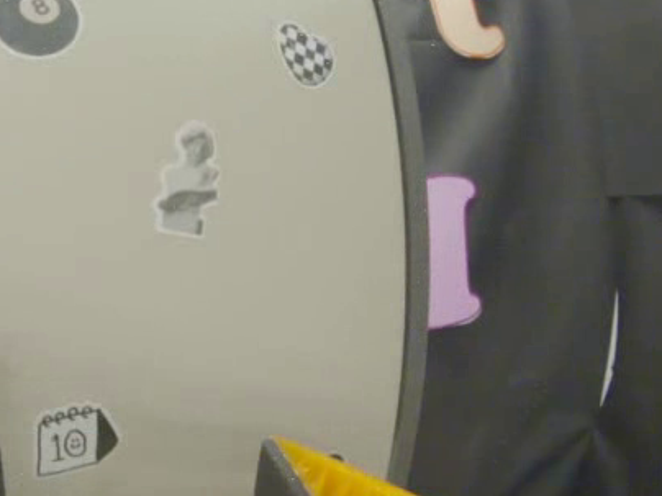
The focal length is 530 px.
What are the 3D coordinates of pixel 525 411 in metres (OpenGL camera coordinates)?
(0.460, -0.385, -1.044)

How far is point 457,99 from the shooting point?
3.211 feet

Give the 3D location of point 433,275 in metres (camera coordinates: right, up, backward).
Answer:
(0.192, -0.056, -0.956)

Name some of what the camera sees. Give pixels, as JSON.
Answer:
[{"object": "black billiard-ball sticker", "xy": [35, 18]}, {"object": "shoe cabinet door", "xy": [102, 270]}, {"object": "calendar sticker", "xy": [72, 441]}]

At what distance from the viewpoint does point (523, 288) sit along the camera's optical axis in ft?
3.360

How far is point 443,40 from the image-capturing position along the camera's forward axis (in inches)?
38.30

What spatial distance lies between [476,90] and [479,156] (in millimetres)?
149

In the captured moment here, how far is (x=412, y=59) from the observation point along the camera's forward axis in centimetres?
95.6

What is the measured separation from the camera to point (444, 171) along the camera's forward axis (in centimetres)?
97.0

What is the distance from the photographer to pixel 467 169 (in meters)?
0.983

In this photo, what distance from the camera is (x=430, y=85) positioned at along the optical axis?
0.964 m

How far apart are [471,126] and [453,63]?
14.6cm

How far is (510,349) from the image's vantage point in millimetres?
1023
